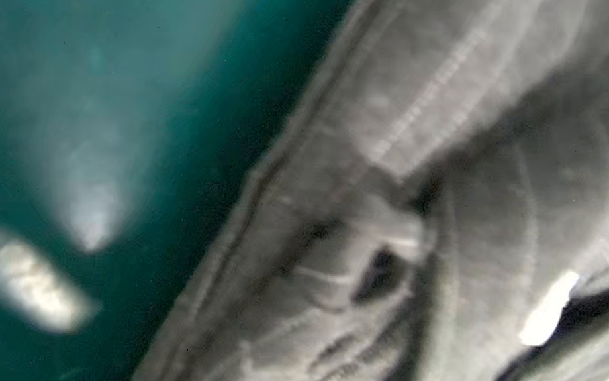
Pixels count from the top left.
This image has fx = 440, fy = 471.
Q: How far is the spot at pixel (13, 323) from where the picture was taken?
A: approx. 5.8 cm
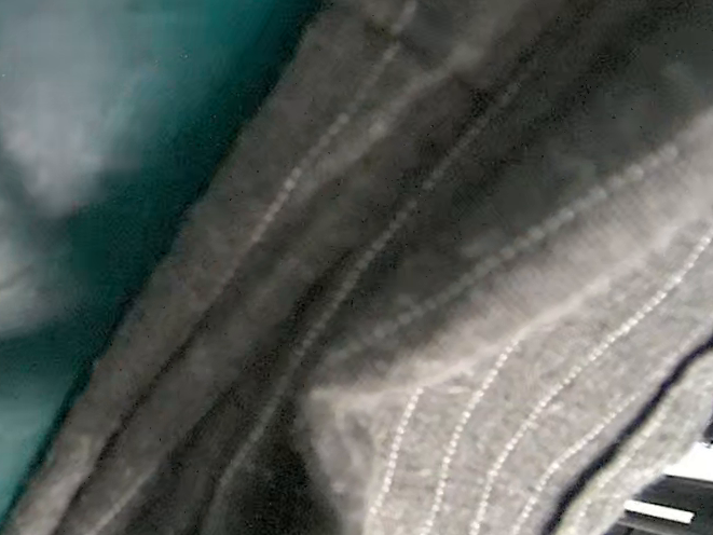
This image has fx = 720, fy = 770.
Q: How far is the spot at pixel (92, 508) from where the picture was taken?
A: approx. 8.4 cm
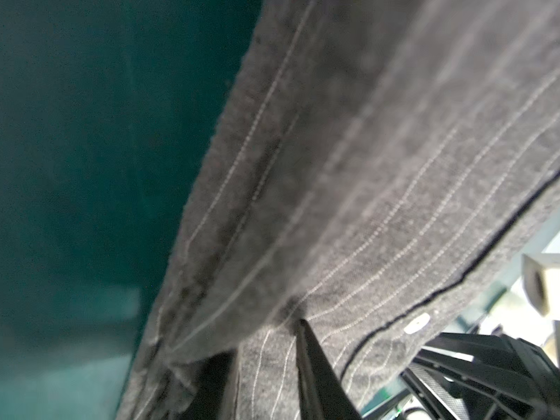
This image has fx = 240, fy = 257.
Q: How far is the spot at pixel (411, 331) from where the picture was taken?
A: approx. 12.4 cm
